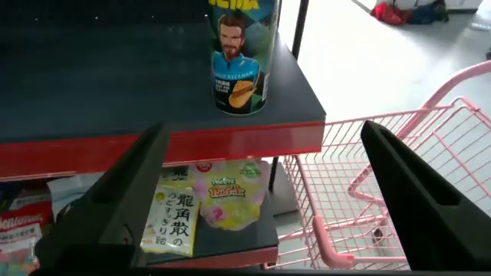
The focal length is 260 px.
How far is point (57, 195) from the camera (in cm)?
63.2
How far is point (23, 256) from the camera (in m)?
0.56
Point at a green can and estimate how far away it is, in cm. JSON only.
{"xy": [242, 18], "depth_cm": 22.0}
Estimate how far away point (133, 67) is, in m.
0.38
